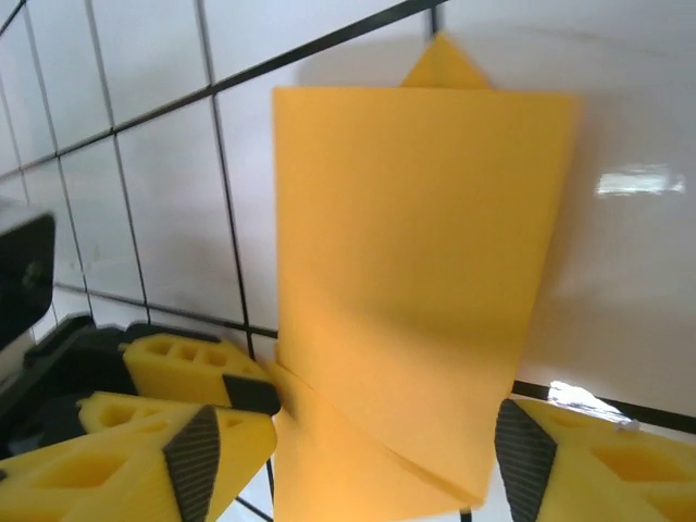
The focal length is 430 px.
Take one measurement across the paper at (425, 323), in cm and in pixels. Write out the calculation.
True span ≈ 12.6 cm
Opposite edges: (425, 54), (426, 479)
Span in the image = √((426 - 425)² + (479 - 54)²) = 425 px
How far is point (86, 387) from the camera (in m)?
0.171
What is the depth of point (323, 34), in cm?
13.0
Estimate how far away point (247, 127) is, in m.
0.162
